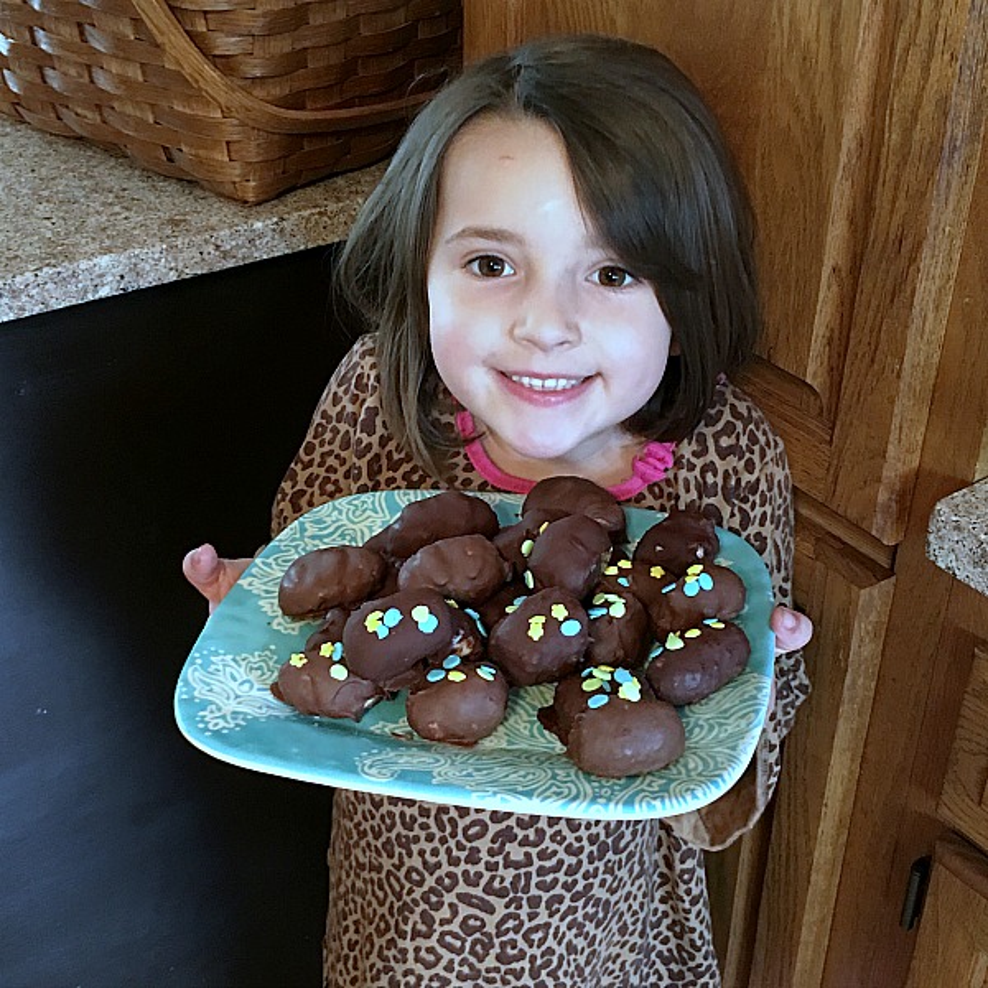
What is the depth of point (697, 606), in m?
0.924
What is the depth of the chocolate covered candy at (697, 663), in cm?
88.1
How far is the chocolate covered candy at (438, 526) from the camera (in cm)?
99.3
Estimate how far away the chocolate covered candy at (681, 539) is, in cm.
97.1
